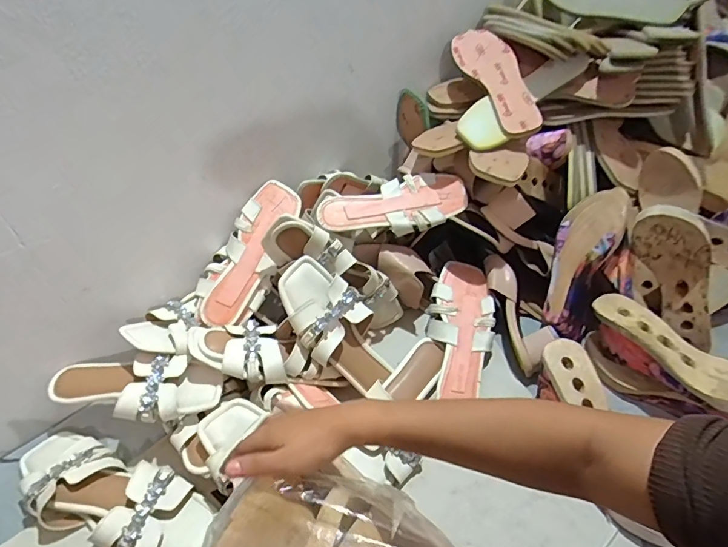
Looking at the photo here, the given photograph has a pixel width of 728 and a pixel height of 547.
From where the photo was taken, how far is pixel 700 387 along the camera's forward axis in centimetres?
52.8

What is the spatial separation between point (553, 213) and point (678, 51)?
0.305 m

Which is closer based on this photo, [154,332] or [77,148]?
[77,148]

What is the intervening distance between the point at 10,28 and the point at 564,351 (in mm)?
698

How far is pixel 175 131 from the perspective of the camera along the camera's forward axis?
0.563 meters

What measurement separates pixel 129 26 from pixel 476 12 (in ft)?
1.870

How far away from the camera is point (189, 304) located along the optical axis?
2.176 feet

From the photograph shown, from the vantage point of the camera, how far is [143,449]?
615 mm

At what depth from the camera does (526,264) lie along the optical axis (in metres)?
0.714

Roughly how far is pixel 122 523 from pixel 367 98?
0.686 metres

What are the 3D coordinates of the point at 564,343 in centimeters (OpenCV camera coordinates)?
(26.5, 9.2, 59.0)

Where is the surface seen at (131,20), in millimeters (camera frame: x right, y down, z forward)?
(-245, -266, 470)

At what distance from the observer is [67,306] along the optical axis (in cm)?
57.8

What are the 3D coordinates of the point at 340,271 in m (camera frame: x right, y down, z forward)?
(-0.035, -0.003, 0.667)

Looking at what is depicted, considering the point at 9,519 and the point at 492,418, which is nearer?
the point at 492,418

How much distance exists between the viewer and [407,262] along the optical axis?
690 millimetres

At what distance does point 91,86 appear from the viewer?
48.0 cm

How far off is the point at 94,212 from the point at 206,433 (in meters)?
0.304

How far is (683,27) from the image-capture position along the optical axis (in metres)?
0.669

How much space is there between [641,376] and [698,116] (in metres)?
0.452

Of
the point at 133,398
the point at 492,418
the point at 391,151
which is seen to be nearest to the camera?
the point at 492,418

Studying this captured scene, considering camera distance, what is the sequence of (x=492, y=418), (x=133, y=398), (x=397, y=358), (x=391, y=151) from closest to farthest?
1. (x=492, y=418)
2. (x=133, y=398)
3. (x=397, y=358)
4. (x=391, y=151)

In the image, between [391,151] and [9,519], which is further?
[391,151]
